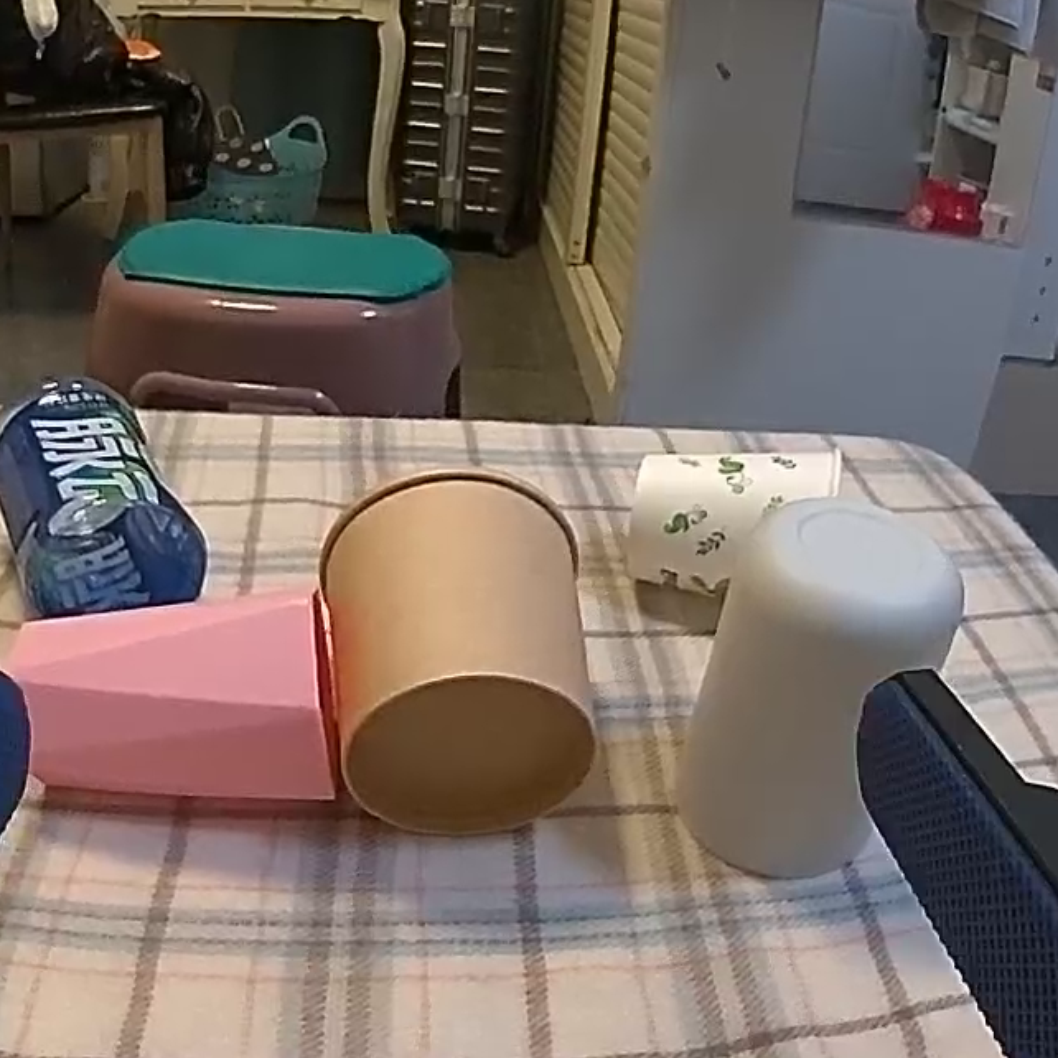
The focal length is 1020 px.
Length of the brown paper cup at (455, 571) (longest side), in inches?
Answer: 4.5 inches
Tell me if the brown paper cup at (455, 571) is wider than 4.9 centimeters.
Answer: yes
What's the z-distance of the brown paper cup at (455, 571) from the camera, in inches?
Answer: 11.7 inches
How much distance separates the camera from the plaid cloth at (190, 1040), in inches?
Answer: 8.5 inches
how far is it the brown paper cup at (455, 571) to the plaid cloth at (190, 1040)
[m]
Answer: 0.155 meters
